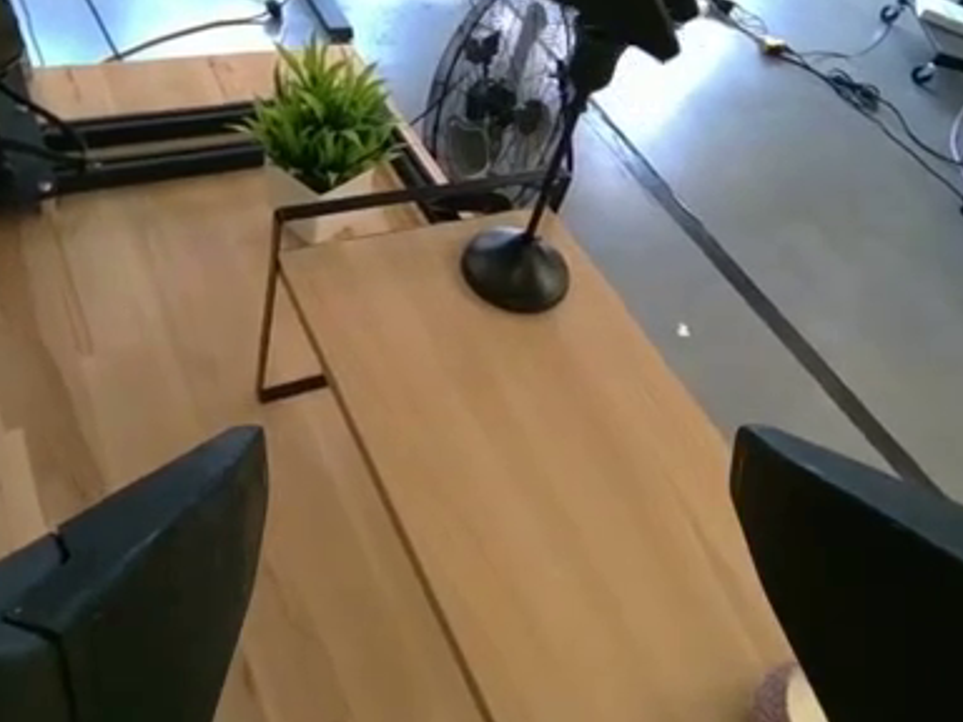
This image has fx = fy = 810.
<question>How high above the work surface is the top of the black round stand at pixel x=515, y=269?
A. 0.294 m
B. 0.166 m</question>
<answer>B. 0.166 m</answer>
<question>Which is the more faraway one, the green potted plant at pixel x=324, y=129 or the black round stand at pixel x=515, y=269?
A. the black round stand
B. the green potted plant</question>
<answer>B. the green potted plant</answer>
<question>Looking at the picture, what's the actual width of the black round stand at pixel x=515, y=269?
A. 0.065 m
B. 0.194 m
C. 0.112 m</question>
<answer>A. 0.065 m</answer>
